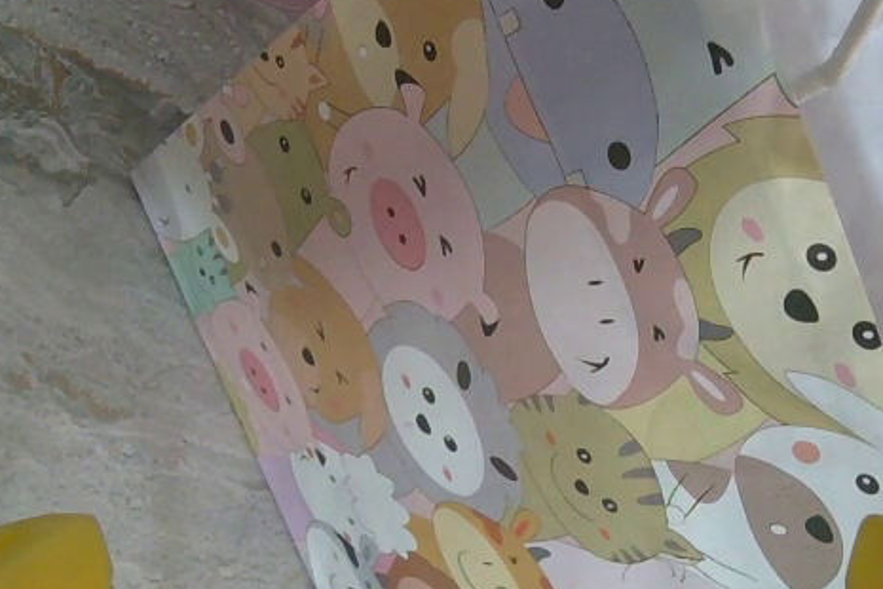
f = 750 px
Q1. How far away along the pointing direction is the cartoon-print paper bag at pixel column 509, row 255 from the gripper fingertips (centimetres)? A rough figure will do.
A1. Still 10 cm.

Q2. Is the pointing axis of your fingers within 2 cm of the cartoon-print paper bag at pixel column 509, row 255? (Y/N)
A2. Y

